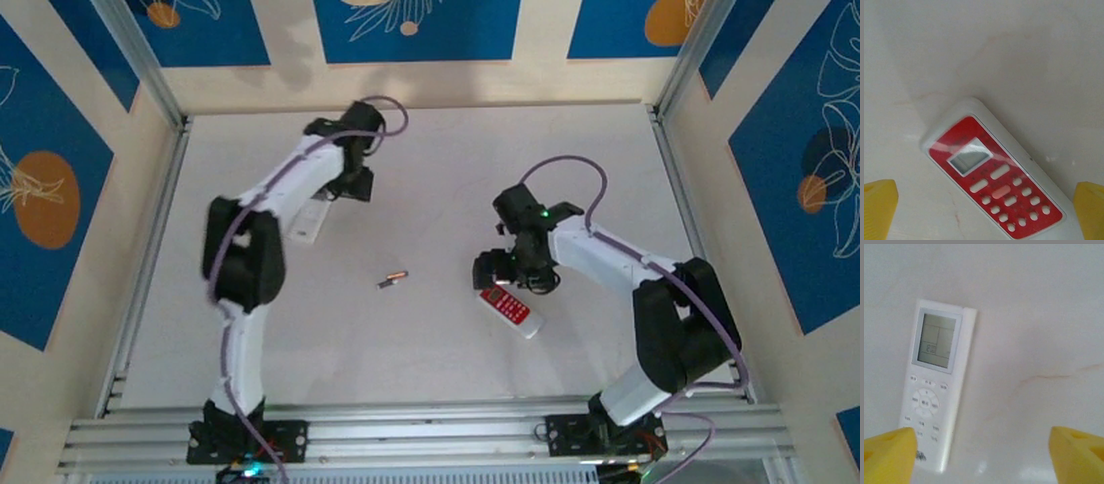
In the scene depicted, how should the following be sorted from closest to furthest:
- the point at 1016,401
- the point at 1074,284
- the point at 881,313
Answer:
the point at 1074,284 < the point at 1016,401 < the point at 881,313

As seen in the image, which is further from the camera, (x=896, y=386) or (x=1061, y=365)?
(x=896, y=386)

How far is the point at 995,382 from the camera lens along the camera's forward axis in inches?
6.89

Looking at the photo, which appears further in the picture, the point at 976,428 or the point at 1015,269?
the point at 976,428

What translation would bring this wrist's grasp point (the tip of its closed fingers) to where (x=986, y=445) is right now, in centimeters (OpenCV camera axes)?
(0.3, 4.2, 9.1)

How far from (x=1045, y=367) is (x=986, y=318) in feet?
0.211

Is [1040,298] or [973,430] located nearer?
[1040,298]

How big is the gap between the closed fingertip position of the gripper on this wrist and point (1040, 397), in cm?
8.9

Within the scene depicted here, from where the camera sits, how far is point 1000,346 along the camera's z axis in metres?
0.170

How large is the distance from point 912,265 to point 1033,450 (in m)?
0.202

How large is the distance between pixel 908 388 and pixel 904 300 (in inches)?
3.31

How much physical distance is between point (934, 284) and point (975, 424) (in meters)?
0.134

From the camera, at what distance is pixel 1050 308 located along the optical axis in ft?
0.515

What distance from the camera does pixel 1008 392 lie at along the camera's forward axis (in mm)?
173

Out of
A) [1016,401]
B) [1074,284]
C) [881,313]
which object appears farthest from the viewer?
[881,313]

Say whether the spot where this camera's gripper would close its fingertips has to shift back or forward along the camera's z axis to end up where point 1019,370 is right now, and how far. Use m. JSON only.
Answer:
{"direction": "forward", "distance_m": 0.075}

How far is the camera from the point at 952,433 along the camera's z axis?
0.626 feet

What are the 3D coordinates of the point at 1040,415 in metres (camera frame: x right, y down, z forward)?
(0.049, 0.044, 0.169)

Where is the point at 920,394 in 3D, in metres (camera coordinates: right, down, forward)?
(-0.058, 0.028, 0.179)

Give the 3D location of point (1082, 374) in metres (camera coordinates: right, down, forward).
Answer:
(0.078, 0.009, 0.158)

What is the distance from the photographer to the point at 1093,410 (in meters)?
0.159

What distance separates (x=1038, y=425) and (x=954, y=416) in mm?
76

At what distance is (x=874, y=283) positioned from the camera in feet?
0.630

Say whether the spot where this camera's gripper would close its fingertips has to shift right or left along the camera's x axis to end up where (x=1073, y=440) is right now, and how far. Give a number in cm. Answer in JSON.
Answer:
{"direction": "right", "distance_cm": 3.5}

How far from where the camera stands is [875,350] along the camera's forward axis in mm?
201

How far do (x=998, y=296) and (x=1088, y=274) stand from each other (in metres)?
0.070

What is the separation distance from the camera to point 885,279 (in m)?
0.189
